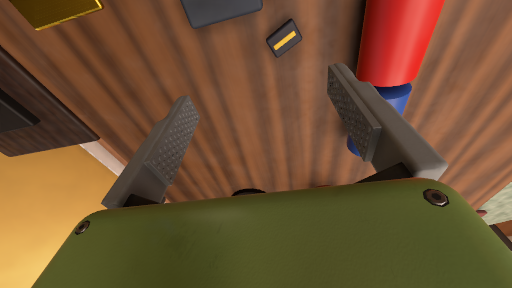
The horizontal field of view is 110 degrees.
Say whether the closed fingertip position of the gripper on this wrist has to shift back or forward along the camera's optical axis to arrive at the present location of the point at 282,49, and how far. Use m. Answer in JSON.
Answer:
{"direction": "forward", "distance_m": 0.097}

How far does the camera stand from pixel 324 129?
0.343m

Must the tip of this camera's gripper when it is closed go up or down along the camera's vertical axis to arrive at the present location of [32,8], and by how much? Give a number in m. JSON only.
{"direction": "up", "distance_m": 0.046}

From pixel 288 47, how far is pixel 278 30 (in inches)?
0.94

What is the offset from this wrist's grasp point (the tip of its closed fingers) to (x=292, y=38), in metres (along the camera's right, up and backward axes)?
(0.045, 0.095, -0.088)

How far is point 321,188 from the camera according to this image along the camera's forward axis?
4.9cm

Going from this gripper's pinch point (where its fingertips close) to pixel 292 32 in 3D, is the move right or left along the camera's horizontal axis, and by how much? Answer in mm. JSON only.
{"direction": "right", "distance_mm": 44}

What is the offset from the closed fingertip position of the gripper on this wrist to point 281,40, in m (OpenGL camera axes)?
(0.031, 0.092, -0.088)

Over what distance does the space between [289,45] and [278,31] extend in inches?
0.86

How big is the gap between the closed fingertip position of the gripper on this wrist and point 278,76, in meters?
0.152

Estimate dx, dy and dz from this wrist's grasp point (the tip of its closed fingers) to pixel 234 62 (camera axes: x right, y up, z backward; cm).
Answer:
(-3.2, 7.9, -12.1)

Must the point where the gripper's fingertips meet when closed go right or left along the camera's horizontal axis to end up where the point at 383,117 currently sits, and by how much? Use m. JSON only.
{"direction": "right", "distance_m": 0.053}

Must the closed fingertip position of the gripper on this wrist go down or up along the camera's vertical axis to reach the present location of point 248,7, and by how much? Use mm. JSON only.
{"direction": "up", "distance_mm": 115}

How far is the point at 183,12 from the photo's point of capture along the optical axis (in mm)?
223

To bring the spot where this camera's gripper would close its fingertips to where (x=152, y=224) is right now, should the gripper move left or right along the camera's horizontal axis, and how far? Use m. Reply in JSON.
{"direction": "left", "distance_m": 0.030}

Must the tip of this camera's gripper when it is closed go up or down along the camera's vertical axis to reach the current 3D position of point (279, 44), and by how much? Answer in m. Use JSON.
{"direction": "up", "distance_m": 0.088}

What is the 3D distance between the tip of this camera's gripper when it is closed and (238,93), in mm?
163

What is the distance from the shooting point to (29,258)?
3.424 feet

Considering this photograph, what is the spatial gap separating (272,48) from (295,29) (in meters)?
0.034

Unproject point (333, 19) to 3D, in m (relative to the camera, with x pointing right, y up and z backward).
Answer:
(0.096, 0.154, -0.224)
